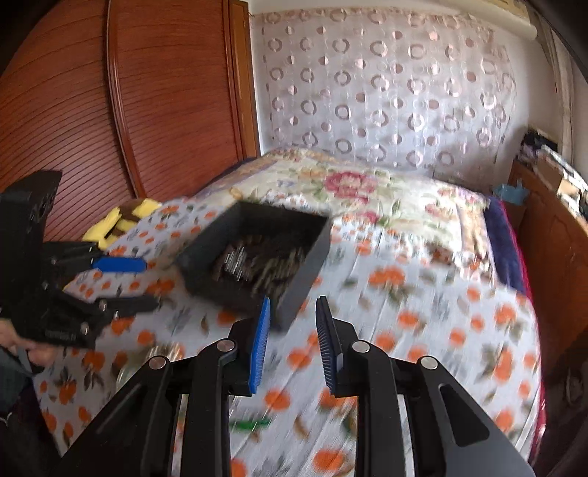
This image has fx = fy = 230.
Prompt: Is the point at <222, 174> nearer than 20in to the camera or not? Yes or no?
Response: no

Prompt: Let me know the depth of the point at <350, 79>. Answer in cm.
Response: 147.2cm

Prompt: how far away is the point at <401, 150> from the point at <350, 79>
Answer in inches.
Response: 29.9in

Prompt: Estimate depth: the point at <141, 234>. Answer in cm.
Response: 35.4cm

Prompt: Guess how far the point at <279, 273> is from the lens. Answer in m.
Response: 0.243m

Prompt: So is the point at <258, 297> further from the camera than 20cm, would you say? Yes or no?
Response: no

